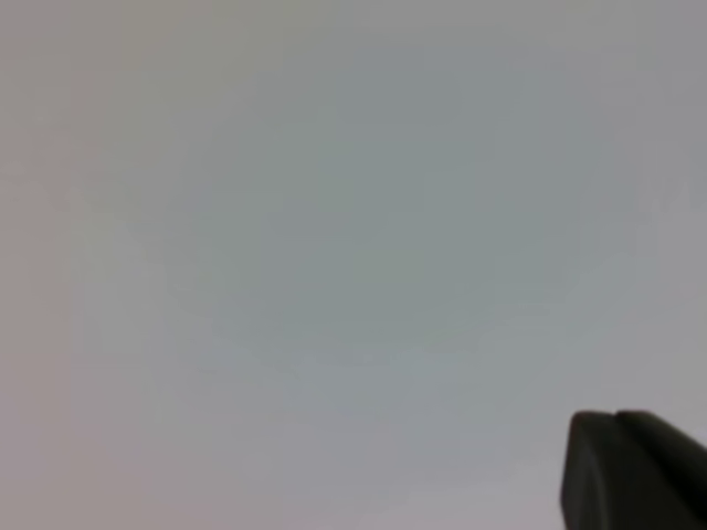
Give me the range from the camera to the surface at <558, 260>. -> I'd estimate 35.0 cm.
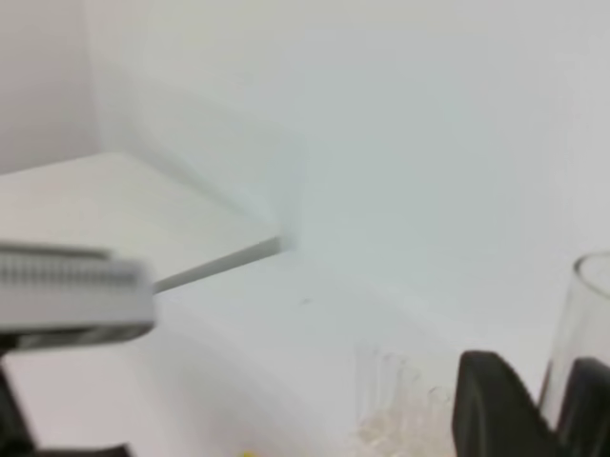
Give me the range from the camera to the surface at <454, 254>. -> I'd estimate 46.7 cm.
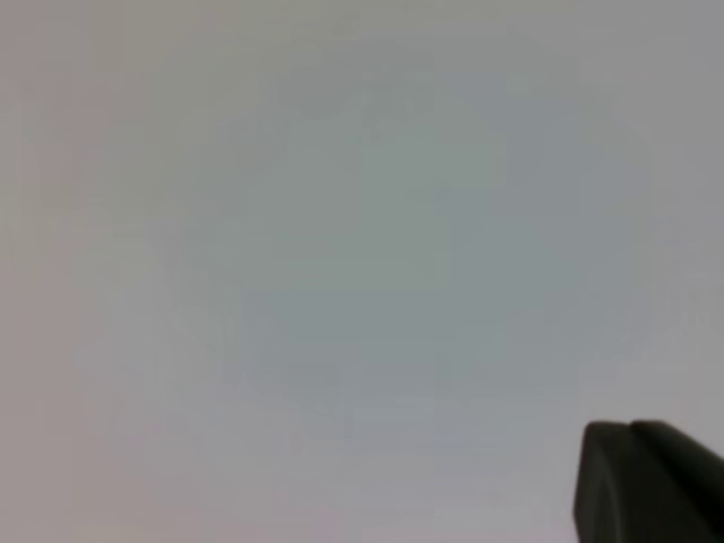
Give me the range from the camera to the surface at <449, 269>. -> I'd estimate 33.3 cm.
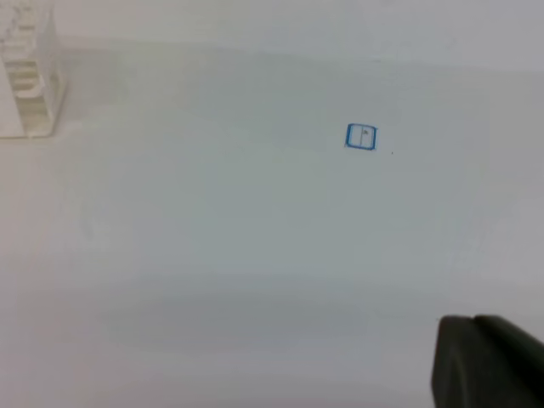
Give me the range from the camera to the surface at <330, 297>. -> I'd estimate 26.7 cm.
